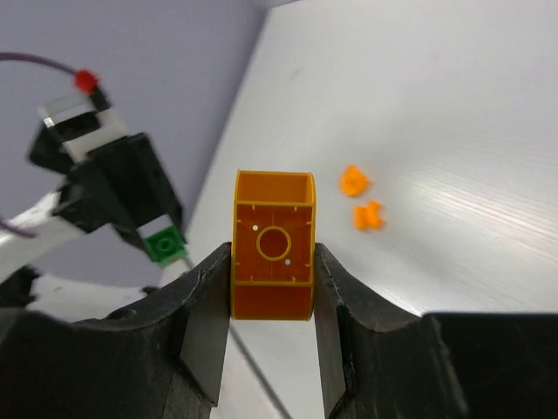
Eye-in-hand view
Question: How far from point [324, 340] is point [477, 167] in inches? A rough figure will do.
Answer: 14 in

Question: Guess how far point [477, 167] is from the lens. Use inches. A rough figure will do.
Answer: 15 in

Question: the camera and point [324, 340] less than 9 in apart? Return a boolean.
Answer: true

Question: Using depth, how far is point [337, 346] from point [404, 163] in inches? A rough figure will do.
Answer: 16 in

